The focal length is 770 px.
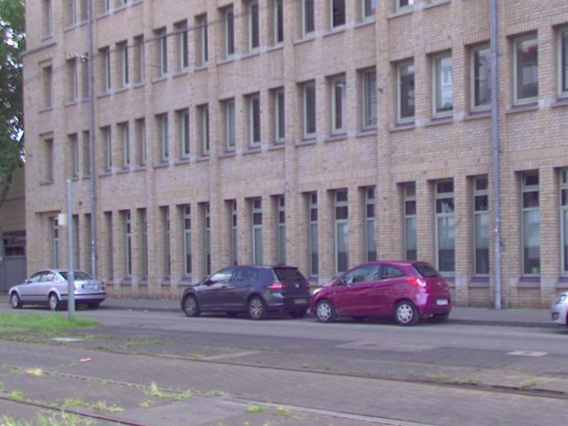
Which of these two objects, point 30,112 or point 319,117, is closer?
point 319,117

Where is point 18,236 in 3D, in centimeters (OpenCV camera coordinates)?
(-1485, 131, 4331)

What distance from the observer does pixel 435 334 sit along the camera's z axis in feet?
51.1

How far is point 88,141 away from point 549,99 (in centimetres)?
2113

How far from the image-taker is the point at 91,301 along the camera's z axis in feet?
87.5

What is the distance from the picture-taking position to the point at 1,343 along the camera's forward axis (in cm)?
1555

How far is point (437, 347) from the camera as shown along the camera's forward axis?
13360mm

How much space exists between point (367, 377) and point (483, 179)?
12.7 m

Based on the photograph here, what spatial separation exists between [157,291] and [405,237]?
11.5 metres

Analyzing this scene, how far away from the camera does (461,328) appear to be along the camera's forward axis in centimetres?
1704

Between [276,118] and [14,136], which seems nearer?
[276,118]

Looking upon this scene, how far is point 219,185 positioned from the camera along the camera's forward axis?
27837 millimetres

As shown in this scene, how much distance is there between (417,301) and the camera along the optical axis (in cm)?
1693

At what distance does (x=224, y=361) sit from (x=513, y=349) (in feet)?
16.0

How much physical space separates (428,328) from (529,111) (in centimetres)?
650

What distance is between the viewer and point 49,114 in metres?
35.4

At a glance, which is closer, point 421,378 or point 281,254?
point 421,378

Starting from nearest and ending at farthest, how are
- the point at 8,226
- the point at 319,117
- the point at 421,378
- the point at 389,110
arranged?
the point at 421,378 → the point at 389,110 → the point at 319,117 → the point at 8,226

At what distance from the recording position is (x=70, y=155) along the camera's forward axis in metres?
34.9

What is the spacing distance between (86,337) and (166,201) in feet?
45.5

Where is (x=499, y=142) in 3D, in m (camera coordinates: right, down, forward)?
(5.72, -1.80, 20.32)

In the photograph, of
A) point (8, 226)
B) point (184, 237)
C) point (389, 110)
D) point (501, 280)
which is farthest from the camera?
point (8, 226)

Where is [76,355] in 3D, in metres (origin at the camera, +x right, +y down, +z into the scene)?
(-3.52, 2.35, 12.98)
